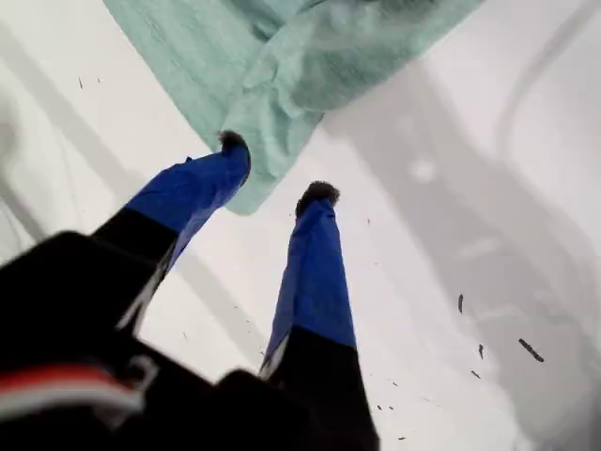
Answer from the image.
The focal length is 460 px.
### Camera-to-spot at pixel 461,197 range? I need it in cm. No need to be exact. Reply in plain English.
Looks like 23 centimeters.

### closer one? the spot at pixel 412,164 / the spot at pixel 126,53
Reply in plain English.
the spot at pixel 412,164

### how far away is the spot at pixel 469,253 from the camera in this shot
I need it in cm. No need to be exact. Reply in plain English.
Roughly 24 centimeters.

